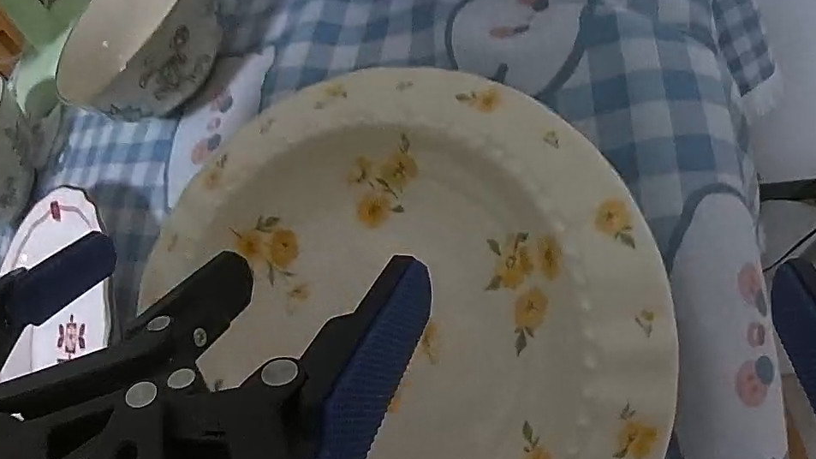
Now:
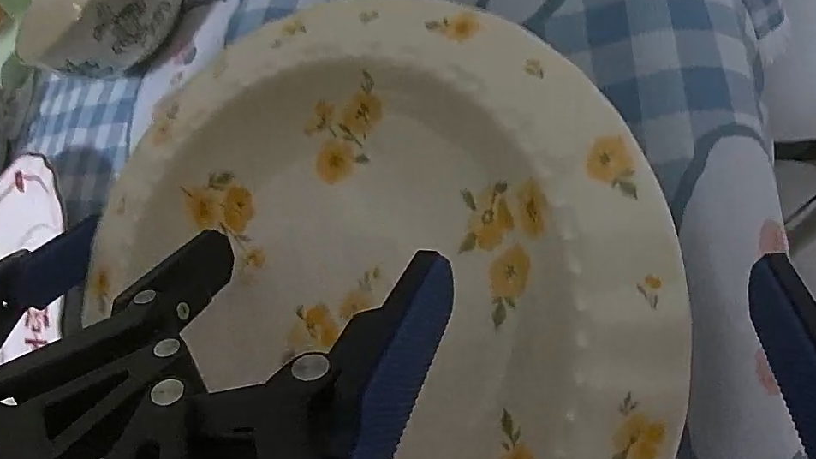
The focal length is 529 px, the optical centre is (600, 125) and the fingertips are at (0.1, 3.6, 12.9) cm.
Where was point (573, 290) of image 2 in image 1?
[583, 322]
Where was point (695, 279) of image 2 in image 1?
[682, 313]
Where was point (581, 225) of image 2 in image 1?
[589, 270]
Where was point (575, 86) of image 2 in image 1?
[585, 156]
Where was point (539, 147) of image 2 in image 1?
[554, 206]
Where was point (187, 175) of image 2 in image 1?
[236, 219]
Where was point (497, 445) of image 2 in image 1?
[520, 449]
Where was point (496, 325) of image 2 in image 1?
[518, 351]
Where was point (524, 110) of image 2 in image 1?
[542, 174]
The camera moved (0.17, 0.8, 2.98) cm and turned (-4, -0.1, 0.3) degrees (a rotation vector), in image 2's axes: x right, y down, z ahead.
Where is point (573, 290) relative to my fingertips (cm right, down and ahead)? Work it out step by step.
Same point in image 1: (583, 322)
Lens distortion: small
With the camera's turn undone = (583, 322) rotated by (4, 0.1, -0.3) degrees = (585, 281)
Shift in x = 585 - 573 = 12 px
Pixels from centre = 585 - 600 = -15 px
Depth = (focal length * move right - pixels from centre * move ahead) / shift = (529 * 0.17 - (-15) * 2.98) / 12 = (89.93 - (-44.7)) / 12 = 134.63 / 12 = 11.2 cm
Right of the camera = (x - centre x) * depth / focal length = (573 - 600) * 11.2 / 529 = -0.6 cm
Down from the camera = (y - centre y) * depth / focal length = (290 - 125) * 11.2 / 529 = 3.5 cm
Offset = (right, down, depth) - fingertips = (-0.6, 3.5, 11.2) - (0.1, 3.6, 12.9) = (-0.7, -0.1, -1.7) cm
Between the fingers? yes
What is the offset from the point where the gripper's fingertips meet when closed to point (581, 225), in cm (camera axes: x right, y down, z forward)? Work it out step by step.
Same point in image 1: (589, 270)
Lens distortion: too large to triangulate
Estimated depth ≈ 12.1 cm
Right of the camera = (x - centre x) * depth / focal length = (581 - 600) * 12.1 / 529 = -0.4 cm
Down from the camera = (y - centre y) * depth / focal length = (225 - 125) * 12.1 / 529 = 2.3 cm
Offset = (right, down, depth) - fingertips = (-0.4, 2.3, 12.1) - (0.1, 3.6, 12.9) = (-0.5, -1.3, -0.8) cm
Between the fingers? maybe
